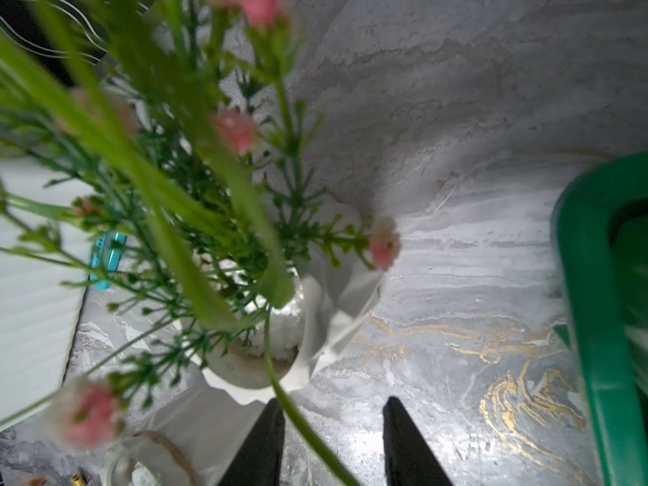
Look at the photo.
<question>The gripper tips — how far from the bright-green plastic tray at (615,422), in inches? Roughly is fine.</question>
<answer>3 in.</answer>
